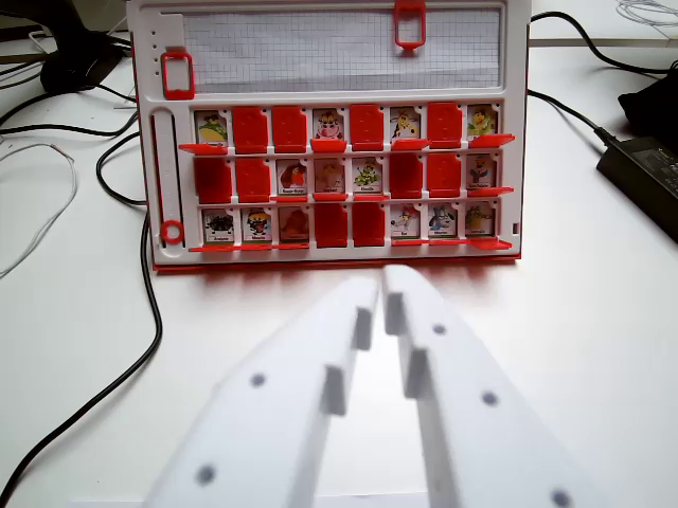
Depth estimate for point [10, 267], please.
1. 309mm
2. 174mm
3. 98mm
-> 1. 309mm
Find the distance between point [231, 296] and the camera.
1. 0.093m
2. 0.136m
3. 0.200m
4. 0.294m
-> 4. 0.294m
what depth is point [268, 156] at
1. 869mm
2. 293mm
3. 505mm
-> 2. 293mm
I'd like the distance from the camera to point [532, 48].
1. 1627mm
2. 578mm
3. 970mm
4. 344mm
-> 2. 578mm
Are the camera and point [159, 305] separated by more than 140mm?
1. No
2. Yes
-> 2. Yes
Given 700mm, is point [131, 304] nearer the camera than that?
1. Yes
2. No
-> 1. Yes
